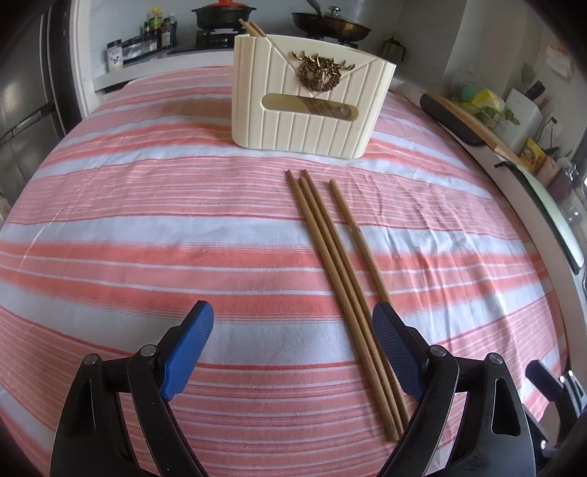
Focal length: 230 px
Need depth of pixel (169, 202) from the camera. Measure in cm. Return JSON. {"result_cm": 16.6}
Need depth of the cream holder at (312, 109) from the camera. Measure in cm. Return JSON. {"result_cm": 19.1}
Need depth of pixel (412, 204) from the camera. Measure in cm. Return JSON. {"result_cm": 21.5}
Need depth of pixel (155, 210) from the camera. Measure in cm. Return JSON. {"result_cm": 15.9}
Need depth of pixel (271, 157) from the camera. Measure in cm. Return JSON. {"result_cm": 21.9}
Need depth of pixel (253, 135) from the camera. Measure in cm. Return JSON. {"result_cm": 21.2}
